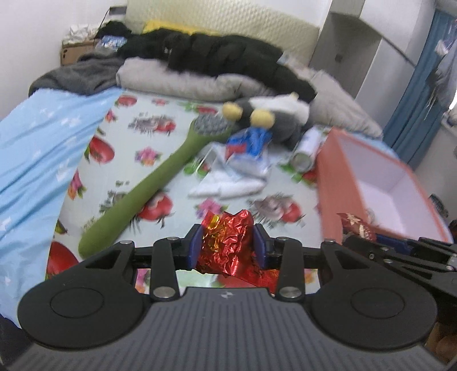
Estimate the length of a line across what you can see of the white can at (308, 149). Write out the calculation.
Real size ≈ 5.7 cm
Edge pixels: (296, 145), (317, 153)
Apparent size = sqrt((317 - 296)^2 + (153 - 145)^2) = 22 px
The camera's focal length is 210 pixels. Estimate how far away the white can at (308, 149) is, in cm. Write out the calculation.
Distance from the camera = focal length * real size / apparent size = 210 * 5.7 / 22 = 54.4 cm
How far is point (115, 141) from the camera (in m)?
0.420
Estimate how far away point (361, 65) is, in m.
1.602
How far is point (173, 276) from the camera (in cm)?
7.0
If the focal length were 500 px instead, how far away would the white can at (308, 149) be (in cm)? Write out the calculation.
Distance from the camera = focal length * real size / apparent size = 500 * 5.7 / 22 = 129.5 cm
